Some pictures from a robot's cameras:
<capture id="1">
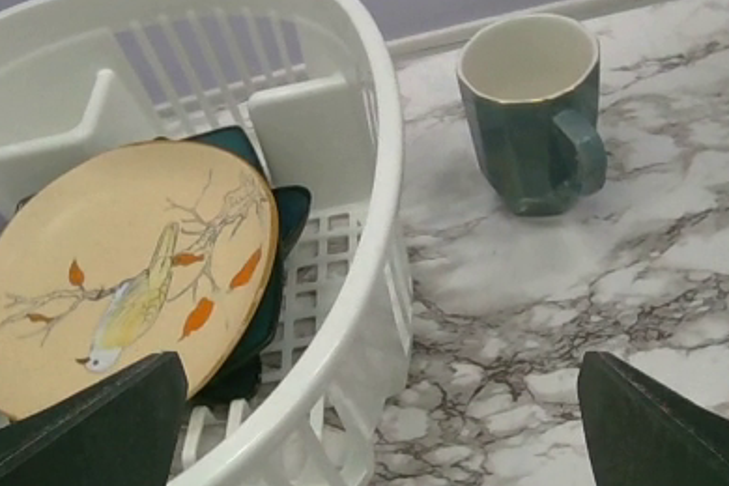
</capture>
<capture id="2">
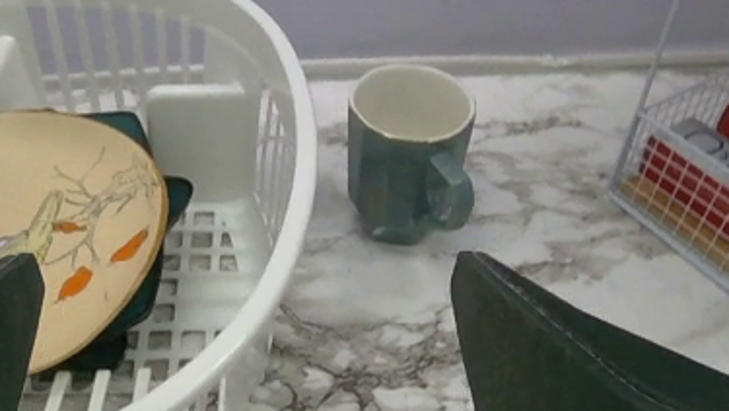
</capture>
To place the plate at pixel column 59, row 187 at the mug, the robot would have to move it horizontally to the right in the image.
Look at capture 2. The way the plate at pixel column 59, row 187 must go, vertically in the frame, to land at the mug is up.
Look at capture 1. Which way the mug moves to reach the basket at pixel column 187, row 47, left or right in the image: left.
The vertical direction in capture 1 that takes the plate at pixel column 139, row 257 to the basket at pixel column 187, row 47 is up.
